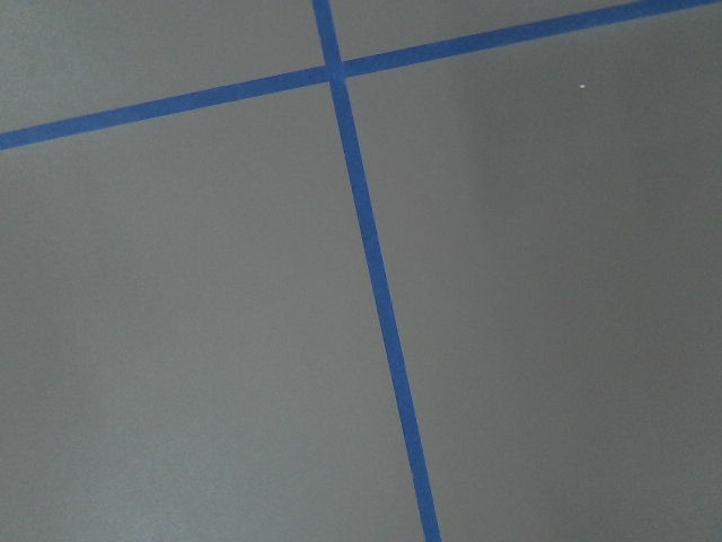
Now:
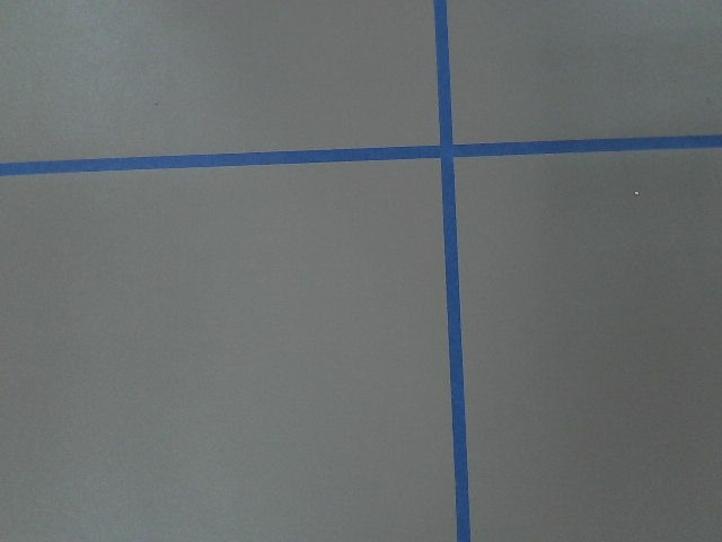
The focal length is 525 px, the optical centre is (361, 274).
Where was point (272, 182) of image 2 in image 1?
[121, 148]
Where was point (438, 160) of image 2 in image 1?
[327, 85]
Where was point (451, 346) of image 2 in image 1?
[379, 315]
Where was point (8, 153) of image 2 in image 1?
out of view
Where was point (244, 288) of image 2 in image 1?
[113, 287]
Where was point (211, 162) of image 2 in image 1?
[38, 134]
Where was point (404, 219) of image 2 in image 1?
[296, 168]
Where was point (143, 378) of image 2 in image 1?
[15, 416]
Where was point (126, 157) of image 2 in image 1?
out of view
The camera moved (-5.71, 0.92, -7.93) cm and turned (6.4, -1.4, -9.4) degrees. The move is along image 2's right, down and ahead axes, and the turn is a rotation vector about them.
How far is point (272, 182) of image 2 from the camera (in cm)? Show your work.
In image 1: (121, 148)
Lens distortion: small
Corrected for the turn = (121, 148) rotated by (-6.4, 1.4, 9.4) degrees = (160, 174)
Disparity in x = 160 - 272 = -112 px
Pixels from centre = 160 - 361 = -201 px
Depth = (focal length * move right - pixels from centre * move ahead) / disparity = (525 * (-5.71) - (-201) * (-7.93)) / (-112) = (-2997.75 - 1593.93) / (-112) = -4591.68 / (-112) = 41.0 cm
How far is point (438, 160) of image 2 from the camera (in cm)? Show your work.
In image 1: (327, 85)
Lens distortion: small
Corrected for the turn = (327, 85) rotated by (-6.4, 1.4, 9.4) degrees = (366, 147)
Disparity in x = 366 - 438 = -72 px
Pixels from centre = 366 - 361 = 5 px
Depth = (focal length * move right - pixels from centre * move ahead) / disparity = (525 * (-5.71) - 5 * (-7.93)) / (-72) = (-2997.75 - (-39.65)) / (-72) = -2958.1 / (-72) = 41.1 cm
